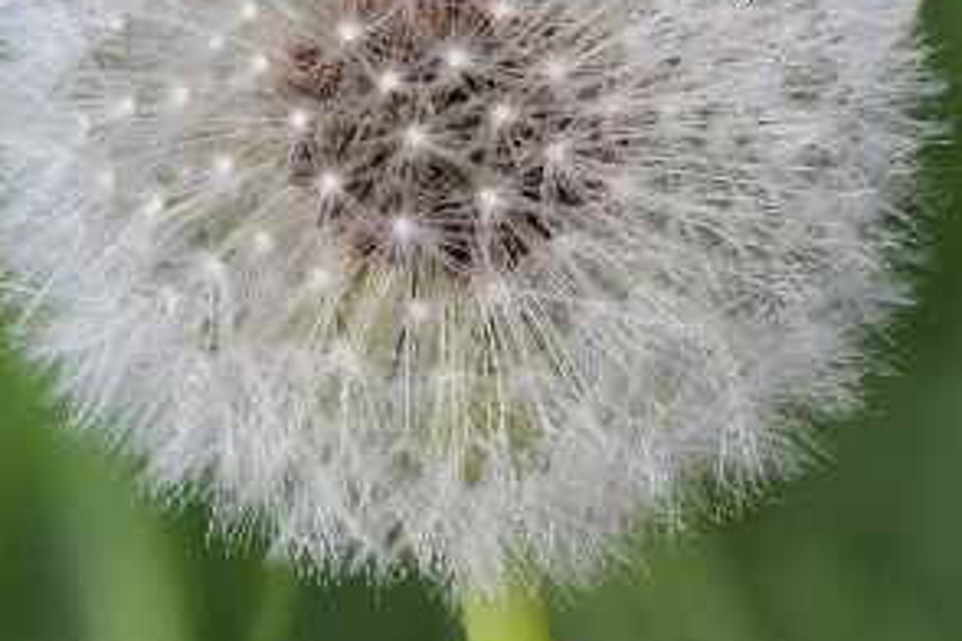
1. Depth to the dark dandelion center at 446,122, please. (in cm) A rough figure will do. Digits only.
11
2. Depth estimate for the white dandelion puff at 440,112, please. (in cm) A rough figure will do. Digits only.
11
